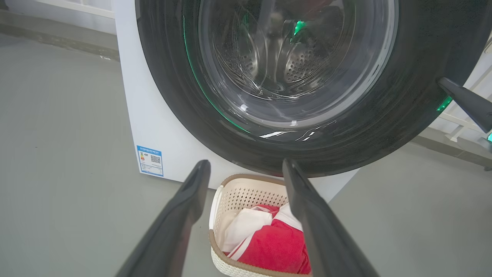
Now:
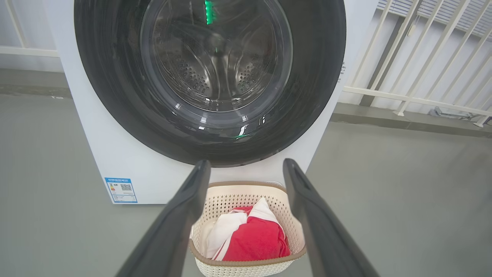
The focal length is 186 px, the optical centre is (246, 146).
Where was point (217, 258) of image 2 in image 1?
[234, 256]
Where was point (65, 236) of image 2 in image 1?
[91, 196]
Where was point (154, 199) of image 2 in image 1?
[179, 177]
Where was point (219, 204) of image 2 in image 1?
[243, 197]
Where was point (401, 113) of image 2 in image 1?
[454, 138]
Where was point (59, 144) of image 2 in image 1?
[99, 104]
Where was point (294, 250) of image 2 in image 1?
hidden
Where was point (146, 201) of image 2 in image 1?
[171, 177]
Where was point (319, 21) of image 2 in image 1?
[418, 12]
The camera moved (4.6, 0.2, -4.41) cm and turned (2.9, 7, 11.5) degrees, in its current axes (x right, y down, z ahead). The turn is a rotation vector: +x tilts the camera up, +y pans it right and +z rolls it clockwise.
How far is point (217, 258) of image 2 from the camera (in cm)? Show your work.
Match in image 1: (234, 256)
Lens distortion: small
With the camera's turn undone = (234, 256) rotated by (-2.9, -7, -11.5) degrees = (235, 273)
Parallax in x = 235 - 217 = 18 px
Pixels from centre = 235 - 246 = -11 px
Depth = (focal length * move right - pixels from centre * move ahead) / parallax = (186 * 4.6 - (-11) * (-4.41)) / 18 = (855.6 - 48.51) / 18 = 807.09 / 18 = 44.8 cm
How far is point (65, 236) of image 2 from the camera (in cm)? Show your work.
Match in image 1: (91, 196)
Lens distortion: too large to triangulate
Depth ≈ 44.7 cm
